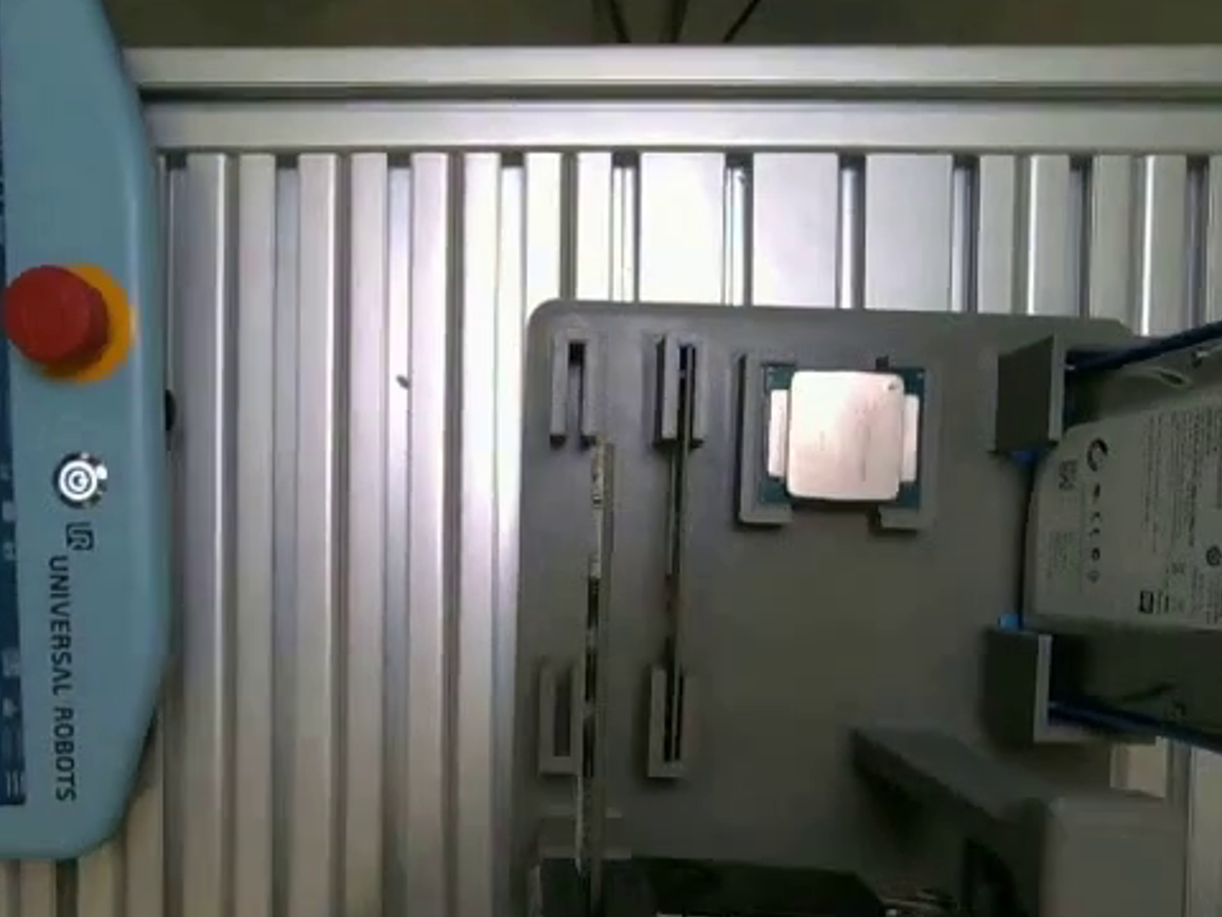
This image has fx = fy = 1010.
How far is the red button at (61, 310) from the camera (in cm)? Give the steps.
Actual size ≈ 2.7 cm
Edge pixels: (22, 350), (87, 285)
Size in pixels = √((87 - 22)² + (350 - 285)²) = 92 px
Distance from the camera = focal length × actual size / size in pixels = 1010 × 2.7 / 92 = 29.6 cm
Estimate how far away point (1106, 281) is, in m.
0.347
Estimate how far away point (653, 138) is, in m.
0.349
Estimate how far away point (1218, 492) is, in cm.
24.6
